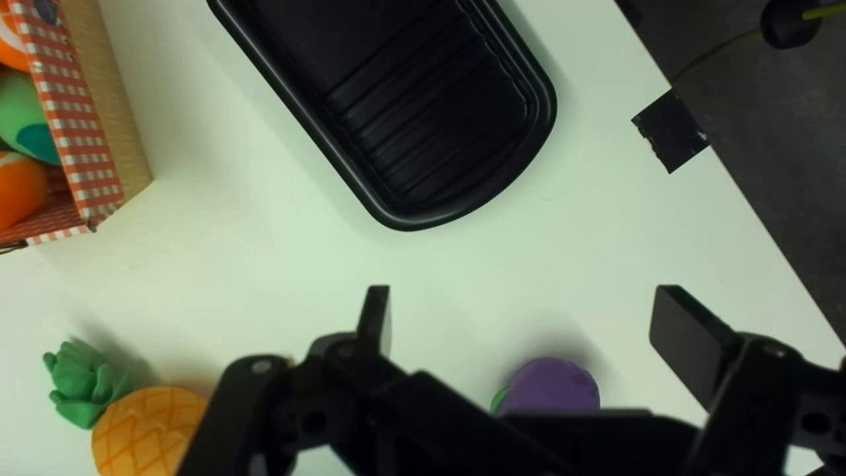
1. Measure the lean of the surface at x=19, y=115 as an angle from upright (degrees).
74°.
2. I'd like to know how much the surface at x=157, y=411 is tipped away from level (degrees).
89°.
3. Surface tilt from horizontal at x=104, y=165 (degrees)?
78°.
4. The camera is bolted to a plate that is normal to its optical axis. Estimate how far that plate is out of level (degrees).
14°.
